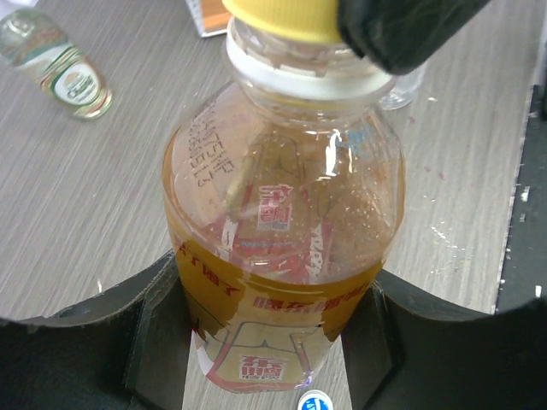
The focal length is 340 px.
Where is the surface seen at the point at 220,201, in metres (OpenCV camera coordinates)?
(-0.012, -0.001, 0.075)

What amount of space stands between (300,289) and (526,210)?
341 millimetres

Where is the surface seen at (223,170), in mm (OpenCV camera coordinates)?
(-11, -8, 76)

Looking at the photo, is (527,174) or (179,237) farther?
(527,174)

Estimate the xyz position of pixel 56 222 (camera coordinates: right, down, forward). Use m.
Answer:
(-0.255, 0.018, 0.389)

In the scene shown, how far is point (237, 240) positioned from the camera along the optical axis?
7.4 centimetres

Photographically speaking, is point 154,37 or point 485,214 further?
point 154,37

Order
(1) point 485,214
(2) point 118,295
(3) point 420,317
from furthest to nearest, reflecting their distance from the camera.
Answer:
1. (1) point 485,214
2. (2) point 118,295
3. (3) point 420,317

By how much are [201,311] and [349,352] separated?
0.163 feet

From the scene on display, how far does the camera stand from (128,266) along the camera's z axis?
35.9 cm

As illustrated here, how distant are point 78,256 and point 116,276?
0.06 meters

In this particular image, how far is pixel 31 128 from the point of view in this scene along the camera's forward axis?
0.44 m

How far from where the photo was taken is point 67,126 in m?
0.43

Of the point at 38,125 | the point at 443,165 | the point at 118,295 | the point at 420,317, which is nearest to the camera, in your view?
the point at 420,317

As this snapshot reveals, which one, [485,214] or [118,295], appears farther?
[485,214]

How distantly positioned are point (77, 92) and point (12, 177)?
0.15 metres

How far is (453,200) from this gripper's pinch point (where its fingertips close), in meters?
0.26

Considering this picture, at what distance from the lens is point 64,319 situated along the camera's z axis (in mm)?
66

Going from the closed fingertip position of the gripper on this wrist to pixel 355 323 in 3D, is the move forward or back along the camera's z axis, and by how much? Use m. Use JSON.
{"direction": "back", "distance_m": 0.047}

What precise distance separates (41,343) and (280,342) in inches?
2.71

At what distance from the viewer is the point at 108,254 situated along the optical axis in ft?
1.20

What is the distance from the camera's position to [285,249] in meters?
0.07

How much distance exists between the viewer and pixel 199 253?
0.08 meters

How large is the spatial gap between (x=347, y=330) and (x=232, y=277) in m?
0.05

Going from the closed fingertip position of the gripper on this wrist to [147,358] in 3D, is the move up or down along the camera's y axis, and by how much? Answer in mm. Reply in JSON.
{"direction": "down", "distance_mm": 17}

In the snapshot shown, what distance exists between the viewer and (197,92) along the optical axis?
1.378 feet

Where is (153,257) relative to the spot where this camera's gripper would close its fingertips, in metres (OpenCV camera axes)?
(-0.126, 0.036, 0.209)
